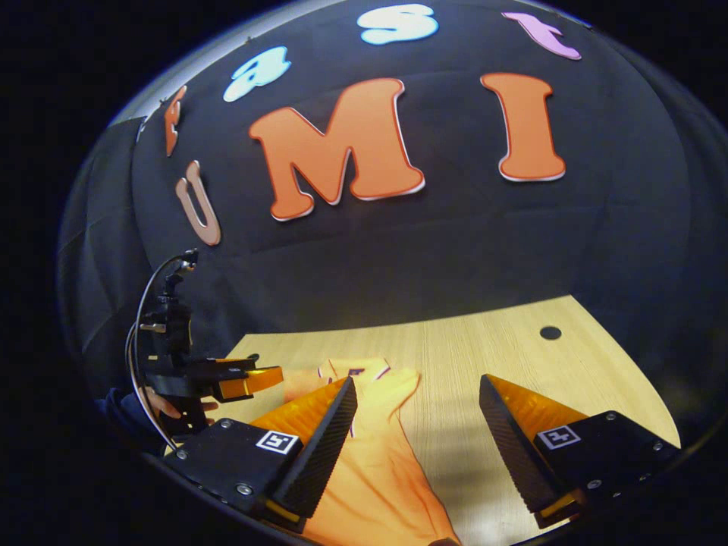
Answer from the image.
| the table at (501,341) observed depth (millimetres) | 438 |
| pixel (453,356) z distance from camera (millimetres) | 450 |
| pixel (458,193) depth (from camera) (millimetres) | 422 |
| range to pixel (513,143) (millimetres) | 337 |
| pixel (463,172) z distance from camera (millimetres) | 397 |
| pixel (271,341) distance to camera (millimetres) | 699 |
